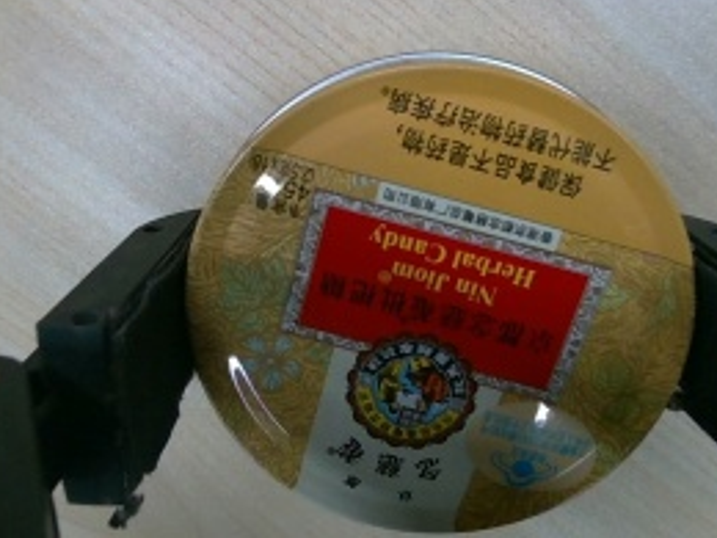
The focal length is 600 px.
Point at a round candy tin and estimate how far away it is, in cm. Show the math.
Position in the image: (442, 266)
Edges: (221, 184), (663, 405)
Apparent size = sqrt((663 - 221)^2 + (405 - 184)^2) = 494 px
Real size: about 5.9 cm
Distance from the camera = focal length * real size / apparent size = 600 * 5.9 / 494 = 7.2 cm
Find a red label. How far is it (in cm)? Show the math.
Position in the image: (404, 280)
Edges: (313, 264), (566, 333)
Apparent size = sqrt((566 - 313)^2 + (333 - 264)^2) = 262 px
Real size: about 3.1 cm
Distance from the camera = focal length * real size / apparent size = 600 * 3.1 / 262 = 7.1 cm
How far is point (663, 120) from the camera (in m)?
0.100
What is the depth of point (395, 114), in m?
0.066
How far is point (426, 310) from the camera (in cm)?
7.0
